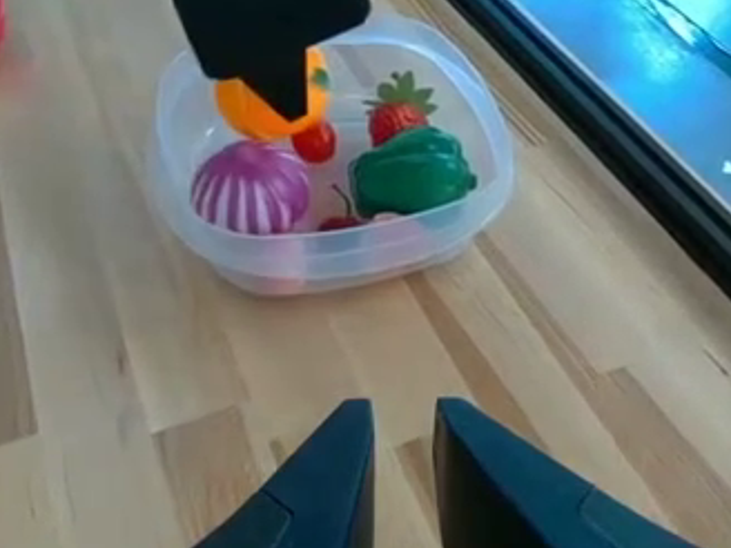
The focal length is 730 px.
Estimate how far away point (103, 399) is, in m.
0.32
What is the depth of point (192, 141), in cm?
40.6
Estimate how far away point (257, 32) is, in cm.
26.5
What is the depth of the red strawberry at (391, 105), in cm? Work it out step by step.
True size ≈ 3.7 cm
Opposite edges: (367, 117), (430, 89)
Apparent size = sqrt((430 - 367)^2 + (117 - 89)^2) = 69 px
Distance from the camera = focal length * true size / apparent size = 730 * 3.7 / 69 = 39.1 cm
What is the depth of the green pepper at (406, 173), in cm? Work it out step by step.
True size ≈ 5.6 cm
Opposite edges: (353, 191), (463, 155)
Apparent size = sqrt((463 - 353)^2 + (191 - 155)^2) = 116 px
Distance from the camera = focal length * true size / apparent size = 730 * 5.6 / 116 = 35.2 cm
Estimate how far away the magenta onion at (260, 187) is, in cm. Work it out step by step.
True size ≈ 5.6 cm
Opposite edges: (192, 187), (308, 187)
Apparent size = 308 - 192 = 116 px
Distance from the camera = focal length * true size / apparent size = 730 * 5.6 / 116 = 35.2 cm
